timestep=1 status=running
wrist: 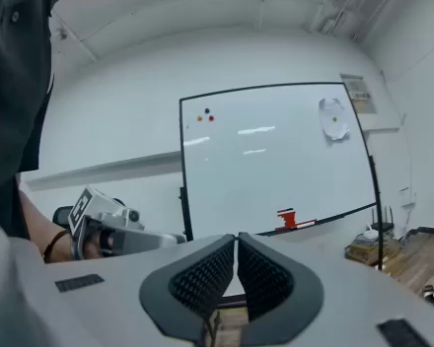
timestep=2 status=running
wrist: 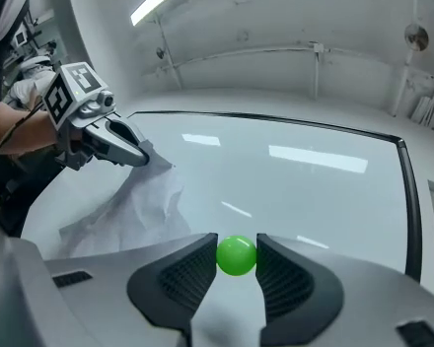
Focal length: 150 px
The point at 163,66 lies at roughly 223.0cm from the camera.
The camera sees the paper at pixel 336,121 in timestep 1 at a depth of 74.7cm.
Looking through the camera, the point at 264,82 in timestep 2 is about 148.7cm away.
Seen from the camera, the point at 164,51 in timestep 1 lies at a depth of 150.7cm.
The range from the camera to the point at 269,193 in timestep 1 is 74.8cm.
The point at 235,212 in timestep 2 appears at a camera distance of 18.5cm.
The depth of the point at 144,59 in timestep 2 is 234.0cm.
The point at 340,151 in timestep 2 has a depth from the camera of 18.3cm.
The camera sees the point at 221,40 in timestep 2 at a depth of 149.2cm.
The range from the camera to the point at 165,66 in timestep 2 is 219.9cm.
